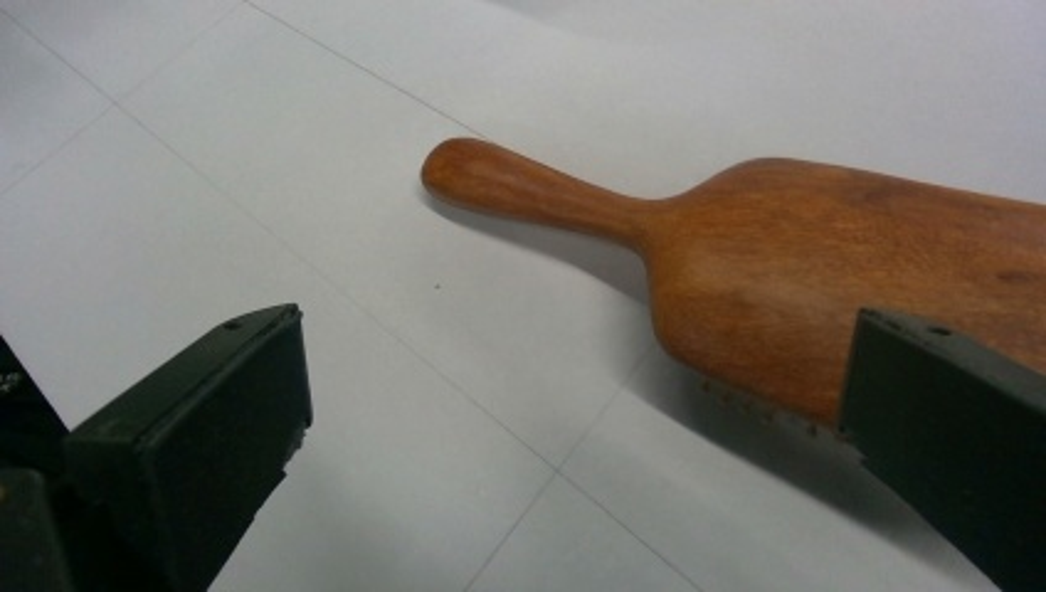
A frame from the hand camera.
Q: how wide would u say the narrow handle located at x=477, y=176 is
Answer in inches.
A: Around 0.9 inches, I'd say.
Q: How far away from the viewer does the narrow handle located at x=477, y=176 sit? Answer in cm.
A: Estimated at 20.7 centimetres.
